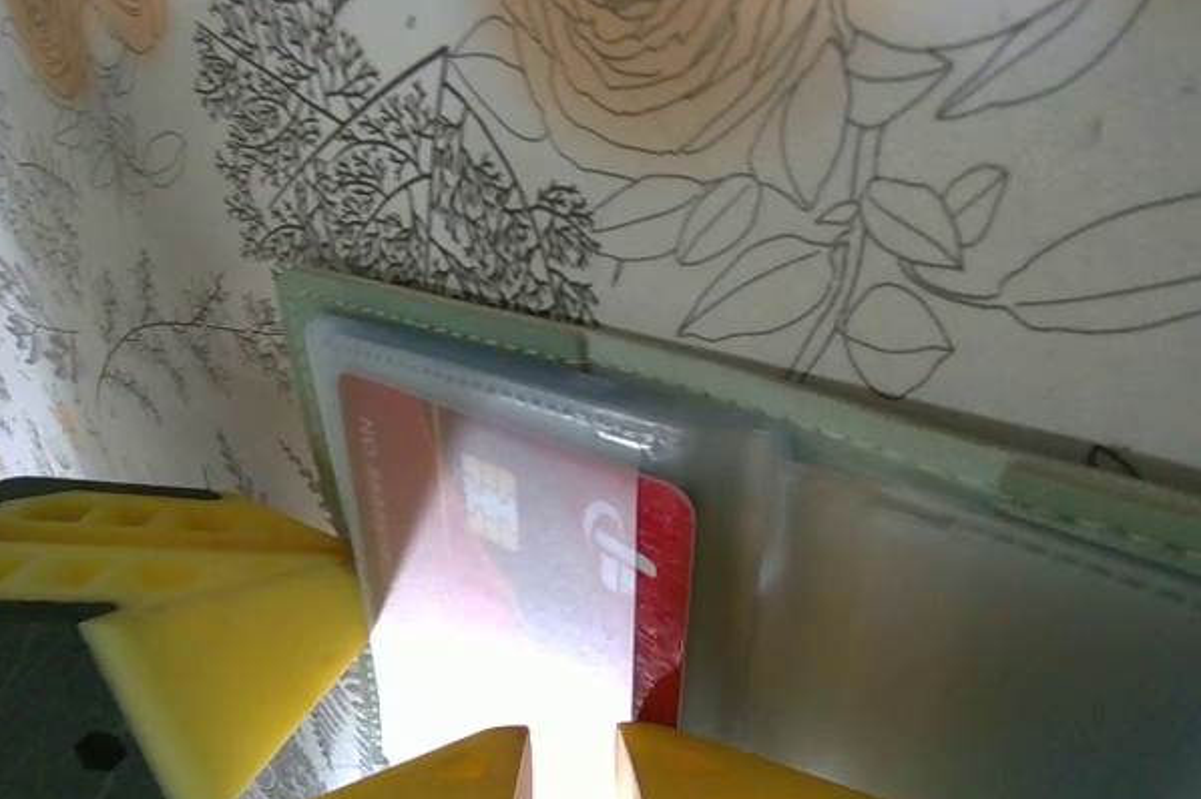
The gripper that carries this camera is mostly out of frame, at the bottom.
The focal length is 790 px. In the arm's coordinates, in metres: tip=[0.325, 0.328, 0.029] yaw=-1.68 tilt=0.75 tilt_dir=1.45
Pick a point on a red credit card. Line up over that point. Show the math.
Red credit card: at (521, 545)
Where the gripper would land: (606, 736)
Error right in the image ≈ -0.013 m
Error up in the image ≈ 0.023 m
Image right, in the arm's axes = (cos(yaw), sin(yaw)) = (cos(-1.68), sin(-1.68)) = (-0.109, -0.994)
Image up, in the arm's axes = (-sin(yaw), cos(yaw)) = (0.994, -0.109)
Move = error right * image right + error up * image up = -0.013 * (-0.109, -0.994) + 0.023 * (0.994, -0.109) = (0.024, 0.010) m
New position = tip + move = (0.325, 0.328) + (0.024, 0.010) = (0.349, 0.338) m
Length of the move = sqrt(0.024^2 + 0.010^2) = 0.026 m
Lined up already (within 0.02 m)? 0.026 >= 0.02, so no
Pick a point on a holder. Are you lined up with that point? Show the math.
Holder: at (440, 314)
Where the gripper would land: (606, 736)
Error right in the image ≈ -0.035 m
Error up in the image ≈ 0.046 m
Image right, in the arm's axes = (cos(yaw), sin(yaw)) = (cos(-1.68), sin(-1.68)) = (-0.109, -0.994)
Image up, in the arm's axes = (-sin(yaw), cos(yaw)) = (0.994, -0.109)
Move = error right * image right + error up * image up = -0.035 * (-0.109, -0.994) + 0.046 * (0.994, -0.109) = (0.050, 0.030) m
New position = tip + move = (0.325, 0.328) + (0.050, 0.030) = (0.375, 0.358) m
Length of the move = sqrt(0.050^2 + 0.030^2) = 0.058 m
Lined up (within 0.02 m)? 0.058 >= 0.02, so no
